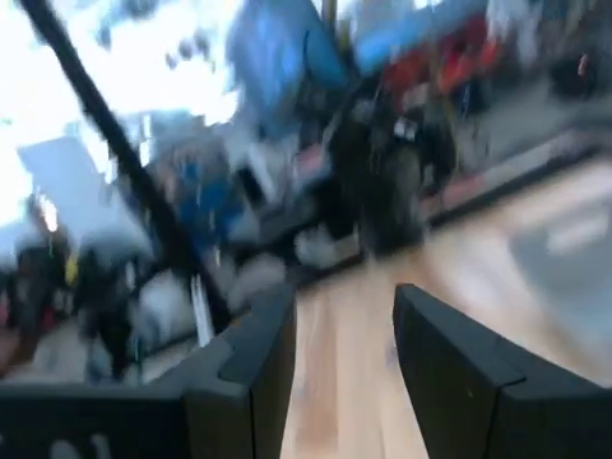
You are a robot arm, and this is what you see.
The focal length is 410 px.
Estimate the true distance between pixel column 3, row 436 and pixel column 376, row 436. Use inches. Roughly is fine.
15
Find the depth of pixel column 272, row 364. Use inches. Roughly is fine.
3
How far would I have to move to get from pixel column 533, row 208 to pixel column 383, row 274 in a straight line (inches)? Roughly is fine.
10
How far does pixel column 367, row 123 sit from pixel column 349, row 353 (inches)? Roughly is fine.
13
How much distance separates the camera from pixel column 533, row 208 (inches)? Roughly is fine.
25
What's the camera depth reading for pixel column 349, row 353 (inches)? Roughly is fine.
20
